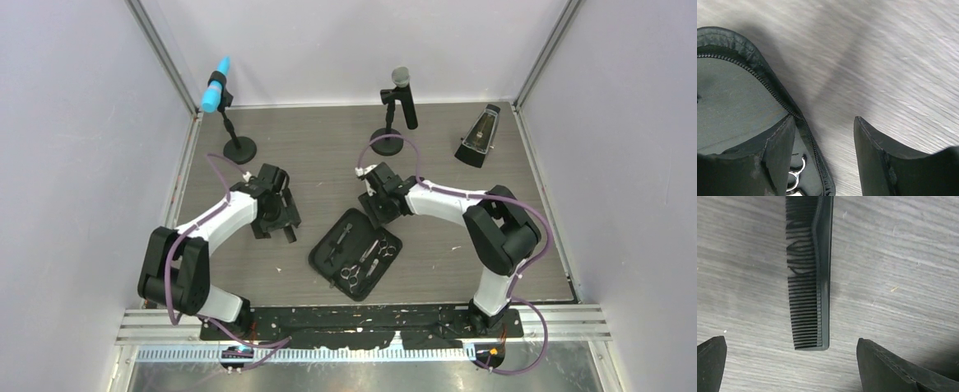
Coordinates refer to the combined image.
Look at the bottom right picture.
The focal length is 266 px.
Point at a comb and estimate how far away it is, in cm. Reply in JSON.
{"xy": [809, 255], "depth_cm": 15.2}
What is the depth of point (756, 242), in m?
0.145
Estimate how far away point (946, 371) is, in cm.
21.9
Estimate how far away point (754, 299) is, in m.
0.164
